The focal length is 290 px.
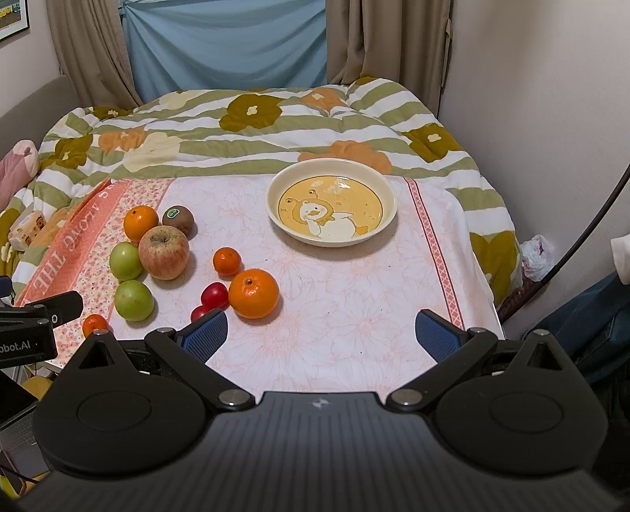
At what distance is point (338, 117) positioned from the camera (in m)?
1.015

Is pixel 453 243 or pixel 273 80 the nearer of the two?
pixel 453 243

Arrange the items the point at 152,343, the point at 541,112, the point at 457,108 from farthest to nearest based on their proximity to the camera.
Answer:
1. the point at 457,108
2. the point at 541,112
3. the point at 152,343

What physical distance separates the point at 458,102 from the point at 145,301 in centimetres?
149.5

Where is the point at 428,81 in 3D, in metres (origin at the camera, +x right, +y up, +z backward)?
(0.588, 0.865, -1.338)

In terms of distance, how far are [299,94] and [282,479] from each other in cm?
144.1

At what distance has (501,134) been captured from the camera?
3.113 feet

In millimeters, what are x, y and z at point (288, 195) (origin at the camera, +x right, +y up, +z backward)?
(-49, 77, -479)

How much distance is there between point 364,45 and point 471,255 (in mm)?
1183

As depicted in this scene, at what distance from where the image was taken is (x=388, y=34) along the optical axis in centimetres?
109.2

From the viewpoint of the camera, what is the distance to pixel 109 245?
1.334 ft

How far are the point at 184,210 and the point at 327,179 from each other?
24.6 centimetres

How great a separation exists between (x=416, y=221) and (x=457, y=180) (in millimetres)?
422

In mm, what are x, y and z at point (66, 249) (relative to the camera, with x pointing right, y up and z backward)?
(-429, -12, -361)

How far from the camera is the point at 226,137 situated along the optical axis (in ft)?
3.174

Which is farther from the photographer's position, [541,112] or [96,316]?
[541,112]

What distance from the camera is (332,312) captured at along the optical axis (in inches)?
13.51

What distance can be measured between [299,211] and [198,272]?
0.177 m

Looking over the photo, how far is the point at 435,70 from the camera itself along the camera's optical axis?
1.262 m

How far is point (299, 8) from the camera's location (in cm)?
117.9

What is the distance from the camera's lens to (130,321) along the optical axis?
0.319m

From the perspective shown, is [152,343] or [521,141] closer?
[152,343]

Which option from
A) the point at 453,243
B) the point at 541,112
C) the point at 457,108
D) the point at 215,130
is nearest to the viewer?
the point at 453,243
